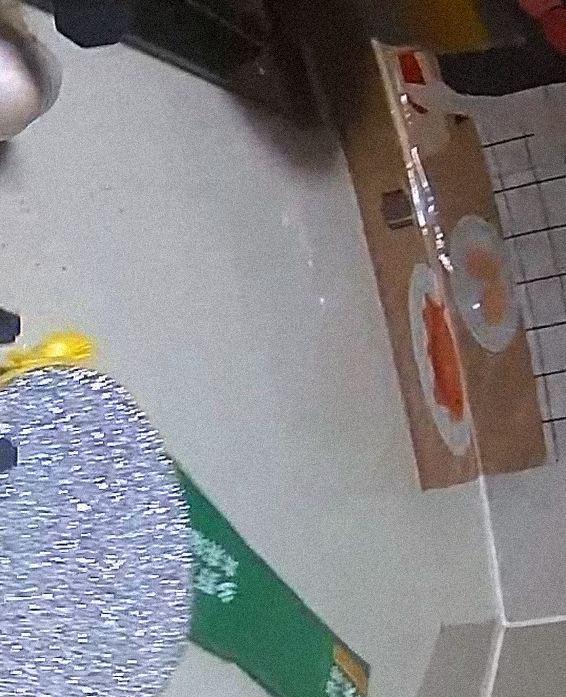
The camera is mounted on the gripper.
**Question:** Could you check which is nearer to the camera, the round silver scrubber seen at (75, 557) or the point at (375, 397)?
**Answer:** The round silver scrubber seen at (75, 557)

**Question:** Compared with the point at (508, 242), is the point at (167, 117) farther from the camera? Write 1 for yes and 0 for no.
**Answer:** 0

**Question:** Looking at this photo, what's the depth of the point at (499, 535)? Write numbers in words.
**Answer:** Twenty-eight inches

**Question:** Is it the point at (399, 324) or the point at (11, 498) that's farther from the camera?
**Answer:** The point at (399, 324)

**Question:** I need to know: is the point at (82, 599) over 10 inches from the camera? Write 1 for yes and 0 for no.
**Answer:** 0

